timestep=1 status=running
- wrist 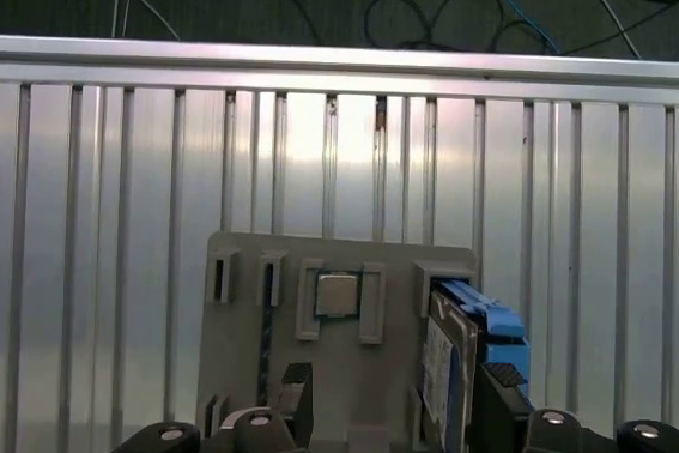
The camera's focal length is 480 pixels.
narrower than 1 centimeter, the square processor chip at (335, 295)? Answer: nope
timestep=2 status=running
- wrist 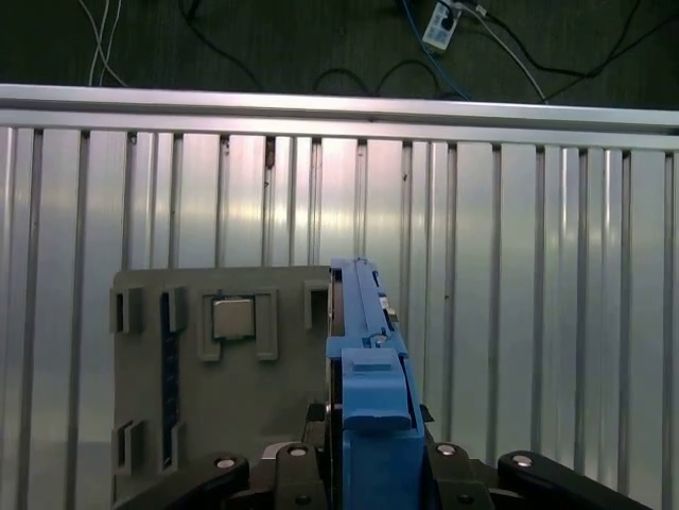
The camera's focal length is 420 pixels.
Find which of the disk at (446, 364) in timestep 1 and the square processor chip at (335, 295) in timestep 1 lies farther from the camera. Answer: square processor chip
